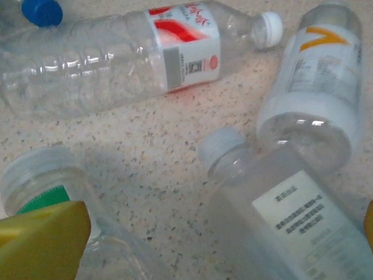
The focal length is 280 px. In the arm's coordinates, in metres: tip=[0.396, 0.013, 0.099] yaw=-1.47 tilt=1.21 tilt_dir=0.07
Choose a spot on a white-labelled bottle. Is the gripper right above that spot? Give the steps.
White-labelled bottle: pixel (315, 73)
Going straight down, the gripper lands at: (214, 277)
Gap right in the picture ≈ 0.058 m
Gap up in the picture ≈ 0.098 m
Picture right, in the arm's axes = (cos(yaw), sin(yaw)) = (cos(-1.47), sin(-1.47)) = (0.101, -0.995)
Picture up, in the arm's axes = (-sin(yaw), cos(yaw)) = (0.995, 0.101)
Move = gap right × picture right + gap up × picture up = 0.058 × (0.101, -0.995) + 0.098 × (0.995, 0.101) = (0.103, -0.048) m
New position = tip + move = (0.396, 0.013) + (0.103, -0.048) = (0.499, -0.035) m
Length of the move = √(0.103² + (-0.048)²) = 0.114 m
Lined up (within 0.02 m)? 0.114 ≥ 0.02, so no
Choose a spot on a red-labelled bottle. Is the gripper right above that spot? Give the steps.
Red-labelled bottle: pixel (186, 45)
Going straight down, the gripper lands at: (214, 277)
Gap right in the picture ≈ -0.026 m
Gap up in the picture ≈ 0.140 m
Picture right, in the arm's axes = (cos(yaw), sin(yaw)) = (cos(-1.47), sin(-1.47)) = (0.101, -0.995)
Picture up, in the arm's axes = (-sin(yaw), cos(yaw)) = (0.995, 0.101)
Move = gap right × picture right + gap up × picture up = -0.026 × (0.101, -0.995) + 0.140 × (0.995, 0.101) = (0.137, 0.040) m
New position = tip + move = (0.396, 0.013) + (0.137, 0.040) = (0.533, 0.053) m
Length of the move = √(0.137² + 0.040²) = 0.143 m
Lined up (within 0.02 m)? 0.143 ≥ 0.02, so no
